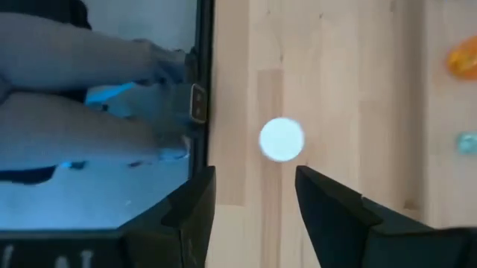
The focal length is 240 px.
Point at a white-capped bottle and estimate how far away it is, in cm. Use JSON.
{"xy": [282, 139], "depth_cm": 24.7}
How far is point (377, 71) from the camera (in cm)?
29.9
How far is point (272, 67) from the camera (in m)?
0.33
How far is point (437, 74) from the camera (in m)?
0.24
